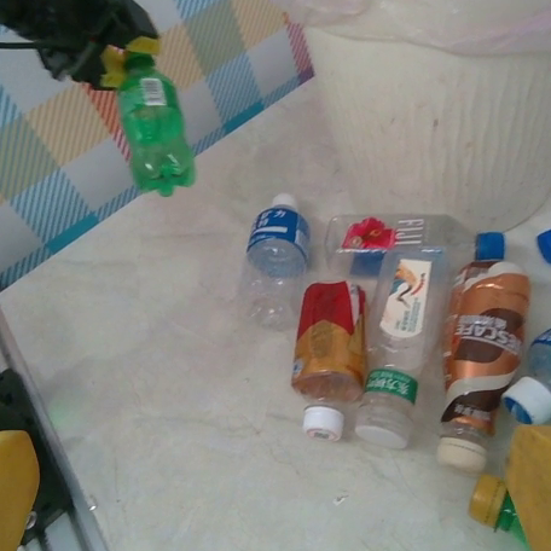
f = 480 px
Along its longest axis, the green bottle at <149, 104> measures 14.6 cm.
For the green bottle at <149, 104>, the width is 5.7 cm.
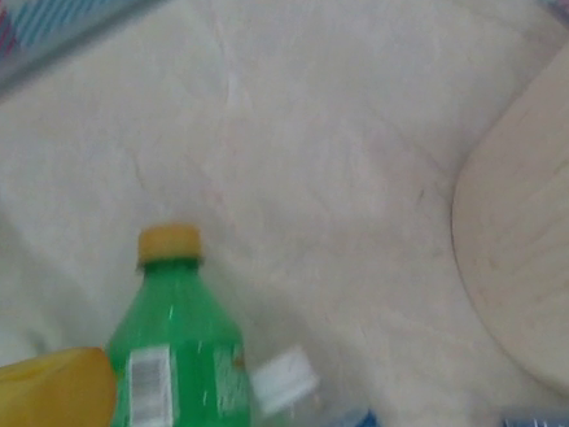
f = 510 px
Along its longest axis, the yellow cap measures 2.9 cm.
